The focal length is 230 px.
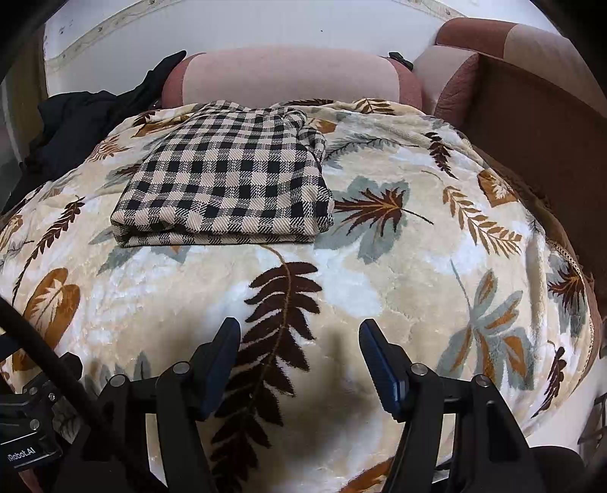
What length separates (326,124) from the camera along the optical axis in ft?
1.413

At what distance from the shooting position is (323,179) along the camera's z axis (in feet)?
0.655

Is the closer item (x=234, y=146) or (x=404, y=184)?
(x=234, y=146)

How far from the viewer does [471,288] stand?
0.576 feet

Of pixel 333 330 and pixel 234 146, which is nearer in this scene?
pixel 333 330

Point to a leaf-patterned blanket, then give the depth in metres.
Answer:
(379, 273), 0.188 metres

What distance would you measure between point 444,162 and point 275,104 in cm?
45.8

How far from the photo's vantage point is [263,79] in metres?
0.489

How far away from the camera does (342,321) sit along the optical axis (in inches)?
6.30

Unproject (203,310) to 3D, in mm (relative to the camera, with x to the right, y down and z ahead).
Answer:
(-71, 36, 159)

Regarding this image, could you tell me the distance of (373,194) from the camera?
271 millimetres

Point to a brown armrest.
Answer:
(531, 113)

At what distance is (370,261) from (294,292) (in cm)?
7.3

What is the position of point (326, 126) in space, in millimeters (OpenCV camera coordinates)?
(55, -278, 424)

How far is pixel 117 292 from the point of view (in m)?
0.160

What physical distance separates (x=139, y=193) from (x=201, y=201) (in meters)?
0.067

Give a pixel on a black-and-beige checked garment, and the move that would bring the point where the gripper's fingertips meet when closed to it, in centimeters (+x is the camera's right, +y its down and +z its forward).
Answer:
(227, 182), offset (-7.2, -11.5, 8.5)

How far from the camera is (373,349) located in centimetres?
9.4

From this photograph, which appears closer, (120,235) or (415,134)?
(120,235)

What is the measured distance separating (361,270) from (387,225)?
0.070 meters
